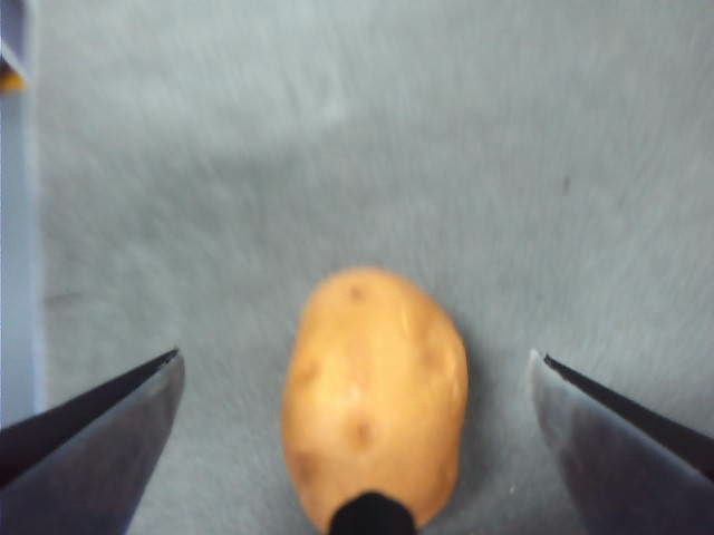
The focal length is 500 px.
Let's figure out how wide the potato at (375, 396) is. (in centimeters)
6.1cm
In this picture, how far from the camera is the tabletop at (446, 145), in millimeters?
260mm
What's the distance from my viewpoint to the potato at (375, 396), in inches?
5.9in
